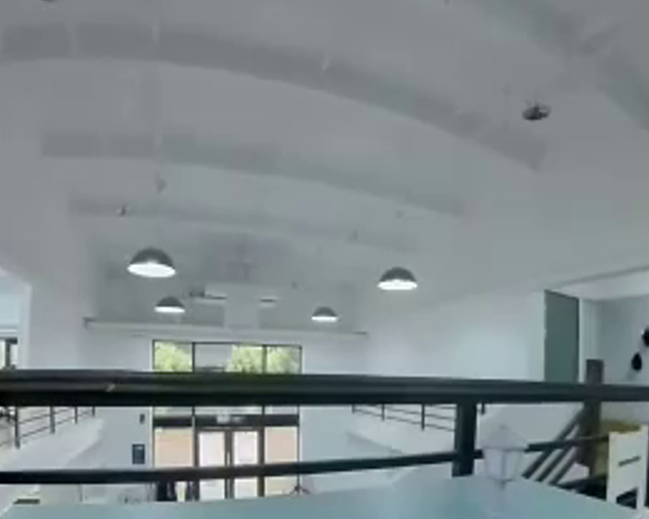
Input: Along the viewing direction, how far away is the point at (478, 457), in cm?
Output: 96.5 centimeters
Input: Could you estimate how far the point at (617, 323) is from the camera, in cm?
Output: 454.5 centimeters
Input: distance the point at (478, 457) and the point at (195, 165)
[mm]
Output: 4263 millimeters
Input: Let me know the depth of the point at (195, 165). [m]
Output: 4.380 meters
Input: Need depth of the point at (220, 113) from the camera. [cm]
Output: 392.3 centimeters
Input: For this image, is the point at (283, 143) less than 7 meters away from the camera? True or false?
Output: true
